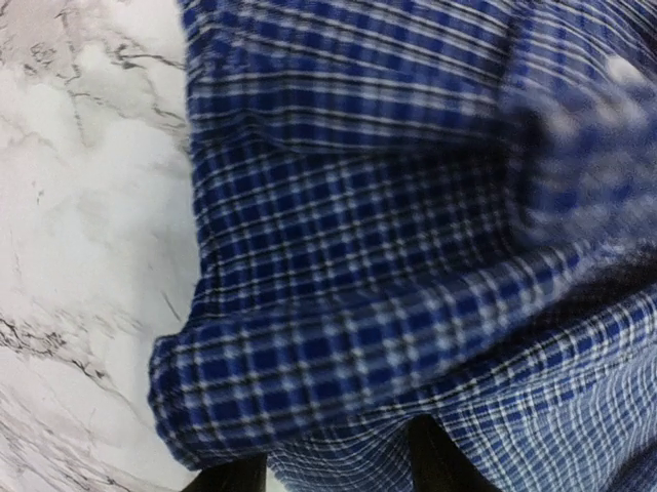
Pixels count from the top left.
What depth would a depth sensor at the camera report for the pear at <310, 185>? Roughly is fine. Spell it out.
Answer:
not in the image
What's the depth of the checked cloth at <339, 350> in this frame? Roughly is fine. Spell it out.
Answer:
seven centimetres
The point at <239, 66> and the point at <94, 342>: which one is nearer to the camera?
Answer:
the point at <239, 66>
